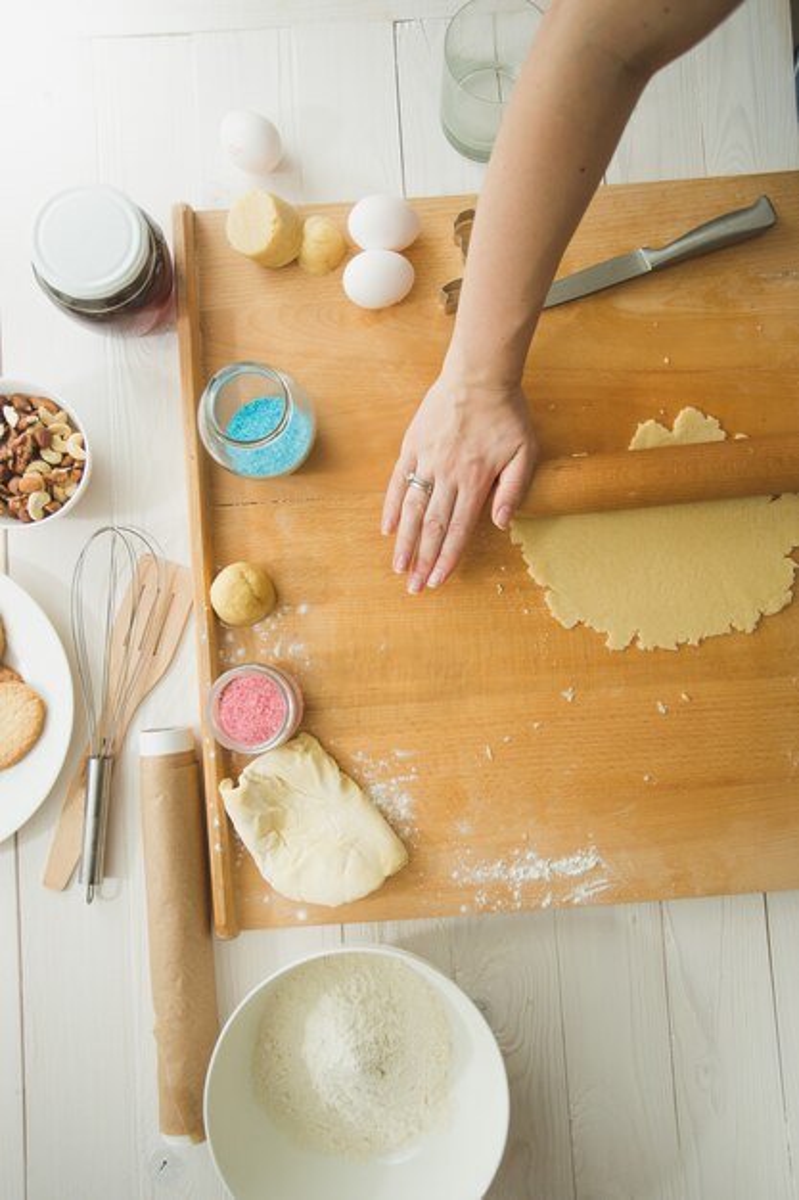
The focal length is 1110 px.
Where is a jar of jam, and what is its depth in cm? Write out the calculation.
Location: (104, 261)
Endpoints: (48, 200), (163, 326)
Size in pixels = sqrt((163 - 48)**2 + (326 - 200)**2) = 171 px
Physical size ~ 12.1 cm
Depth = focal length * physical size / size in pixels = 1110 * 12.1 / 171 = 78.5 cm
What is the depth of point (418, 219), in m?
0.843
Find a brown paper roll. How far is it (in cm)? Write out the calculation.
Location: (179, 934)
Endpoints: (167, 731), (194, 1141)
Size in pixels = sqrt((194 - 167)**2 + (1141 - 731)**2) = 411 px
Physical size ~ 31.2 cm
Depth = focal length * physical size / size in pixels = 1110 * 31.2 / 411 = 84.3 cm
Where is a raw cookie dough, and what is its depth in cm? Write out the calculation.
Location: (311, 827)
Endpoints: (246, 767), (378, 886)
Size in pixels = sqrt((378 - 246)**2 + (886 - 767)**2) = 178 px
Physical size ~ 12.9 cm
Depth = focal length * physical size / size in pixels = 1110 * 12.9 / 178 = 80.4 cm
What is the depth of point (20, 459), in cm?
84.9
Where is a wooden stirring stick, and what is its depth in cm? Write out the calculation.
Location: (142, 687)
Endpoints: (46, 886), (184, 568)
Size in pixels = sqrt((184 - 46)**2 + (886 - 568)**2) = 347 px
Physical size ~ 27.8 cm
Depth = focal length * physical size / size in pixels = 1110 * 27.8 / 347 = 88.9 cm
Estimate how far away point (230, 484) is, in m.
0.836
